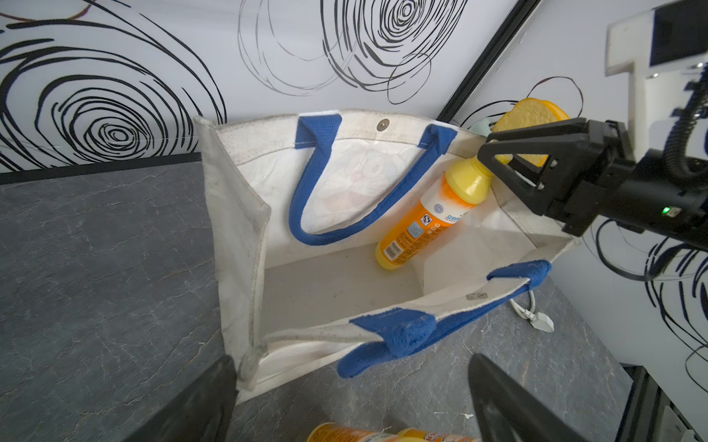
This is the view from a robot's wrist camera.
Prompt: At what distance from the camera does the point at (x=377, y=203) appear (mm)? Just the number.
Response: 339

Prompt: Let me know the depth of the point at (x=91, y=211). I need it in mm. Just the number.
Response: 317

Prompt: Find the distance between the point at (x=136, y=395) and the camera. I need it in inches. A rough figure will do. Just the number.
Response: 10

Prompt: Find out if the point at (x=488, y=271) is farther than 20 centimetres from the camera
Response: Yes.

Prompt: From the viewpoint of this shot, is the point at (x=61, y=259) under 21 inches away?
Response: Yes.

